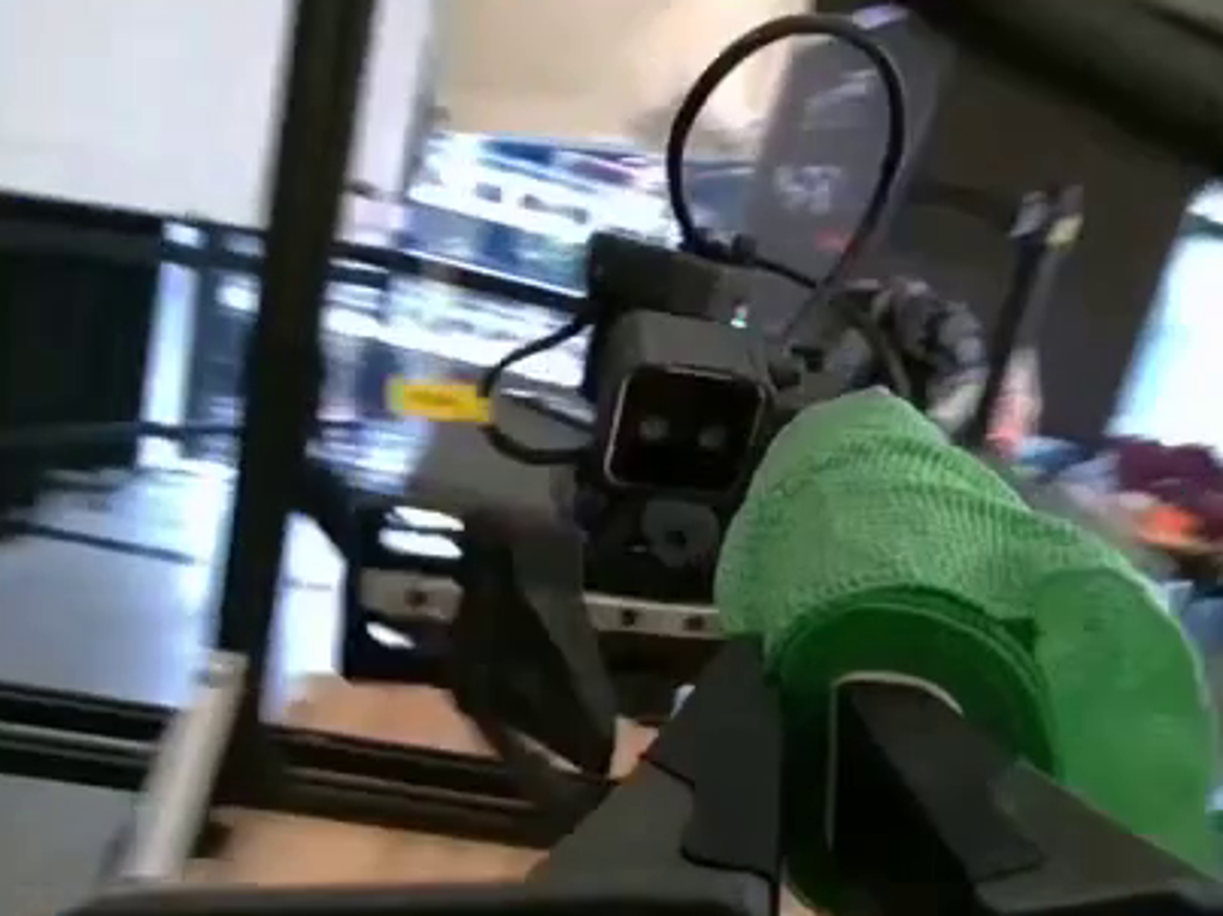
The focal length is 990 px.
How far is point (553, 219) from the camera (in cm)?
327.4
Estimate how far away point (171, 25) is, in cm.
233.8
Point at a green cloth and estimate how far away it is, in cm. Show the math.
Location: (893, 562)
Endpoints: (725, 539), (1201, 676)
Size in pixels = sqrt((1201 - 725)^2 + (676 - 539)^2) = 495 px
Actual size: about 5.7 cm
Distance from the camera = focal length * actual size / size in pixels = 990 * 5.7 / 495 = 11.4 cm
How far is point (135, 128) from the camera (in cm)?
235.5
